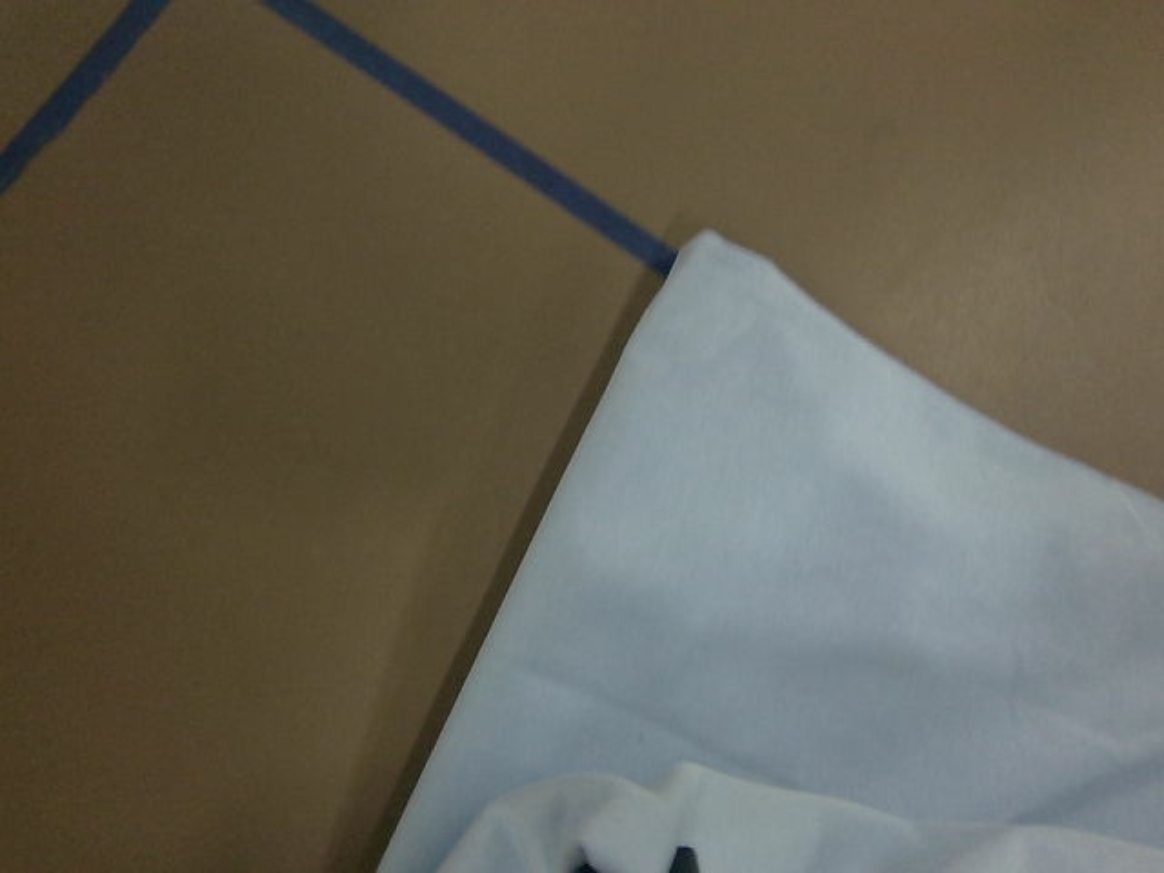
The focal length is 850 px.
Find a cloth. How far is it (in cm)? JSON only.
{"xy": [802, 577], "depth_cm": 27.2}
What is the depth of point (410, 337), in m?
0.269
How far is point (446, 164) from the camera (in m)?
0.279
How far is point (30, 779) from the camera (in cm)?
23.5
